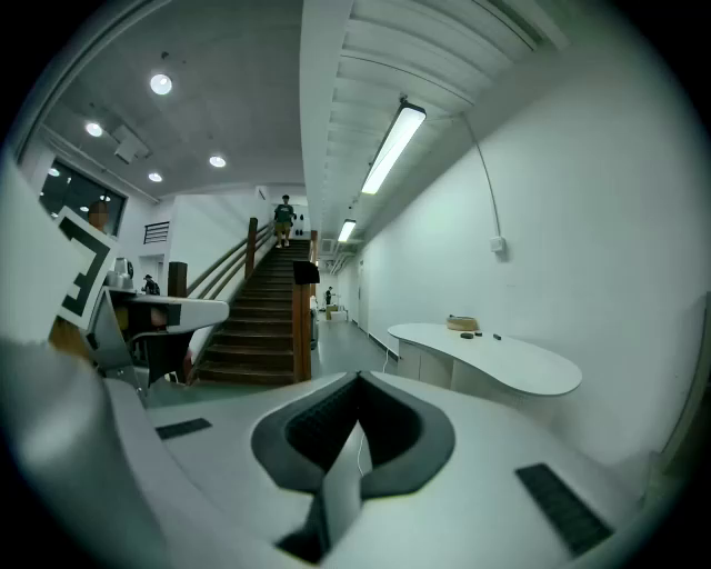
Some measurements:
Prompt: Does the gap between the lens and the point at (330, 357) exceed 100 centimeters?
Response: Yes

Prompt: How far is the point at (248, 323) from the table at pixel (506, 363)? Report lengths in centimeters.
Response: ~285.5 centimeters

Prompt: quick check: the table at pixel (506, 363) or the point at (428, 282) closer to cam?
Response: The table at pixel (506, 363) is in front.

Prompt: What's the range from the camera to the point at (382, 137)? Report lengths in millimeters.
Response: It's about 1430 millimeters away.

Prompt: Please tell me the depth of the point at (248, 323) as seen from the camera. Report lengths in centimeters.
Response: About 225.8 centimeters from the camera.

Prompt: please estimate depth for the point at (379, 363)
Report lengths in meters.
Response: 2.353 meters, roughly.

